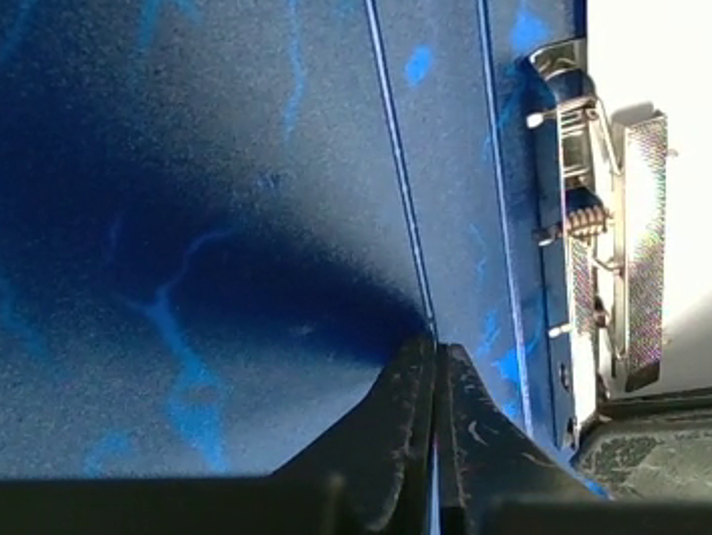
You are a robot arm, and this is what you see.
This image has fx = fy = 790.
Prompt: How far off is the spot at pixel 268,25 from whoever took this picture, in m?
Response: Roughly 0.112 m from the viewpoint.

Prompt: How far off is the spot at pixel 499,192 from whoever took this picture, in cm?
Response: Close to 14.2 cm.

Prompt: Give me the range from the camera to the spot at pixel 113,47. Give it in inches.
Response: The camera is 4.2 in from the spot at pixel 113,47.

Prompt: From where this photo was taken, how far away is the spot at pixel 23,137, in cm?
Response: It's 10.7 cm away.

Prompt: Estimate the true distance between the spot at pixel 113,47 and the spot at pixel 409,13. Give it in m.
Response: About 0.043 m.

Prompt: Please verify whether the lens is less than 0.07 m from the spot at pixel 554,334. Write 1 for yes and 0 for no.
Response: 0

